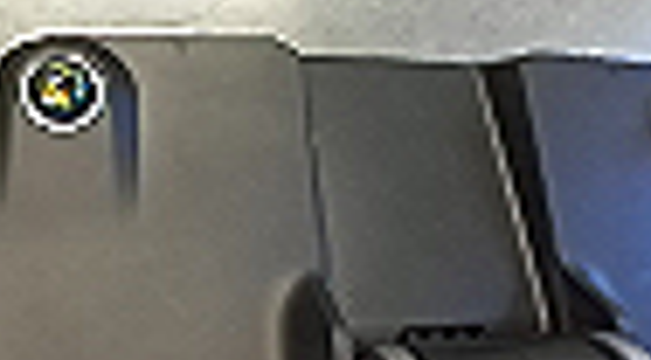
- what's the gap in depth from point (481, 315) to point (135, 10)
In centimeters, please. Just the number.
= 29.0
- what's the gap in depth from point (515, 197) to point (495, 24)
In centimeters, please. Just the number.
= 38.5
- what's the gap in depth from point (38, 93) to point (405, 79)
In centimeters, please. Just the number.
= 15.8
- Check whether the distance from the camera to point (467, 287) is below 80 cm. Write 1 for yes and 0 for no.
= 1
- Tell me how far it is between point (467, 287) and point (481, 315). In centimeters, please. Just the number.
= 2.4
